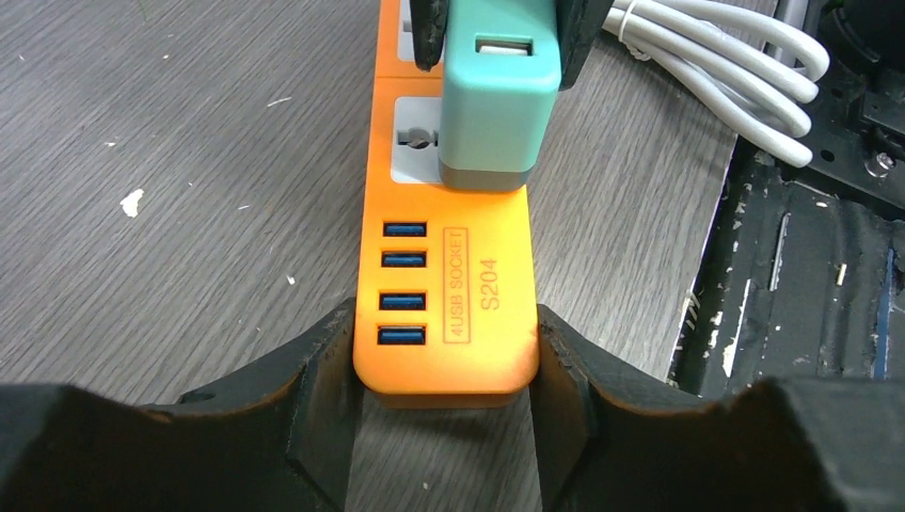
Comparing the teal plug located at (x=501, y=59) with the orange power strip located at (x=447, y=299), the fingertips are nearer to the orange power strip.
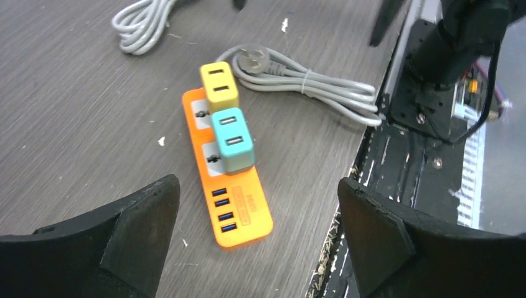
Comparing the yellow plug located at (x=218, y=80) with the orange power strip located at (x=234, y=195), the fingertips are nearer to the orange power strip.
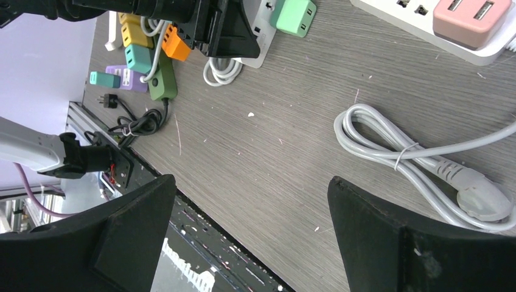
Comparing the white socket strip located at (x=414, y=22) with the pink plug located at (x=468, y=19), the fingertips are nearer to the pink plug.
